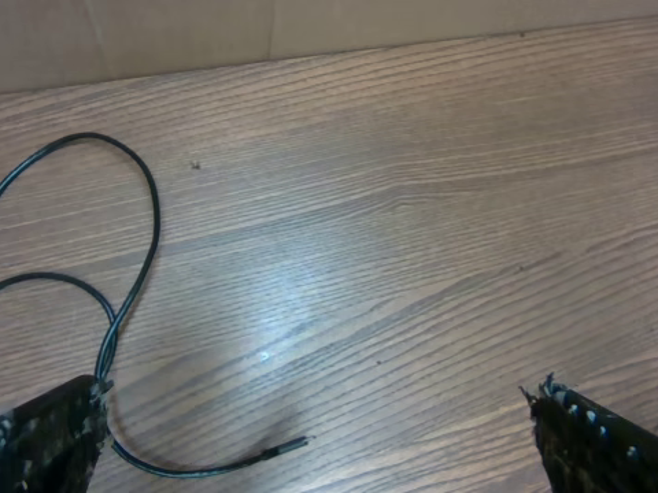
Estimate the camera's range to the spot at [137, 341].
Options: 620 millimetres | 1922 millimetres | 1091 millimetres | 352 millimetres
352 millimetres
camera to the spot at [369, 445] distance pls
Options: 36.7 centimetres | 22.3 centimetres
36.7 centimetres
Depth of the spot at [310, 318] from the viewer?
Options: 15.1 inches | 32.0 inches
15.1 inches
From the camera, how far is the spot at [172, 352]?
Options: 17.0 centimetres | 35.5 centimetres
35.5 centimetres
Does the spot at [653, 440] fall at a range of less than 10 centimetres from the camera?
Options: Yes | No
Yes
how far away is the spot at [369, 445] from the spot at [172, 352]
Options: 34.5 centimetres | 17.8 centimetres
17.8 centimetres
